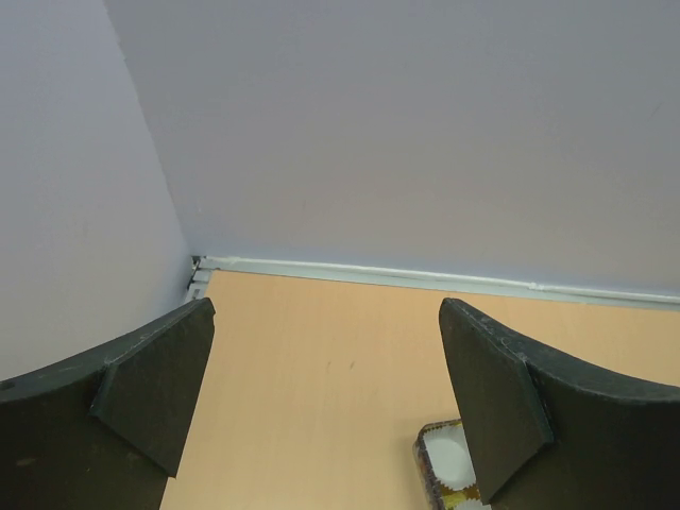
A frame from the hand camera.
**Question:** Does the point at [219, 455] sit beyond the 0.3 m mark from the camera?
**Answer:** yep

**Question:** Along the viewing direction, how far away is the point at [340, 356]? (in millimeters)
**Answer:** about 615 mm

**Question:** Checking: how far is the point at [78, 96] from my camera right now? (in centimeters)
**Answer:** about 43.0 cm

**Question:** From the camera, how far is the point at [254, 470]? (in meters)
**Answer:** about 0.502 m

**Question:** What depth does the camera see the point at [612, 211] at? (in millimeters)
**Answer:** about 609 mm

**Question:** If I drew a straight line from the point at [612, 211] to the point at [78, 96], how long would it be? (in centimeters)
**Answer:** about 70.6 cm

